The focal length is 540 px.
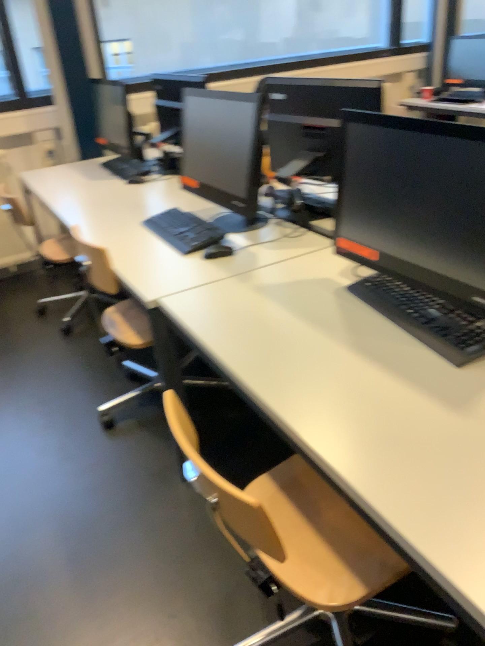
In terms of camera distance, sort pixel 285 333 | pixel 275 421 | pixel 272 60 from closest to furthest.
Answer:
pixel 275 421 < pixel 285 333 < pixel 272 60

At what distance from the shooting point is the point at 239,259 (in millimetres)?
1778

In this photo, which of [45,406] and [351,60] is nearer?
[45,406]

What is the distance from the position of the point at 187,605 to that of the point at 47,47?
308 cm

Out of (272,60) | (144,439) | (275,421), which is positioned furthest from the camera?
(272,60)

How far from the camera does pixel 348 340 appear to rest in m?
1.29

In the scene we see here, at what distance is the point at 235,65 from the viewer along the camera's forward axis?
4.21 m

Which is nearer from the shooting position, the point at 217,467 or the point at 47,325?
the point at 217,467

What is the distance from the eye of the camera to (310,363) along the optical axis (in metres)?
1.22

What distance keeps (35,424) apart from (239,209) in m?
1.24

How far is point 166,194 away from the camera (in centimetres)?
252

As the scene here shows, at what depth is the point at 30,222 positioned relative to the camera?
3.68 meters

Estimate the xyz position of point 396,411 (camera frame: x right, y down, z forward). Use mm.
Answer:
(302, 186, 1053)

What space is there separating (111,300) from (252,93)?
1768 mm

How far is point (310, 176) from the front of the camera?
212 cm

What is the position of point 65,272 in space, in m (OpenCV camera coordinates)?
(-1.23, -0.30, 3.79)

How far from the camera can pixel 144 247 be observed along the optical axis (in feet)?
6.36

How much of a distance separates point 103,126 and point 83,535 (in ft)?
8.71

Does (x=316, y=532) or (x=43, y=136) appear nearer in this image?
(x=316, y=532)

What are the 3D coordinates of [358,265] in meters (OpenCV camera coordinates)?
(0.36, -0.16, 1.65)

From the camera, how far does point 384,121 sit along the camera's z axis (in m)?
1.32

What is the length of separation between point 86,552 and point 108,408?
0.68 metres

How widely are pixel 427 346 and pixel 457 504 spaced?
1.49 ft
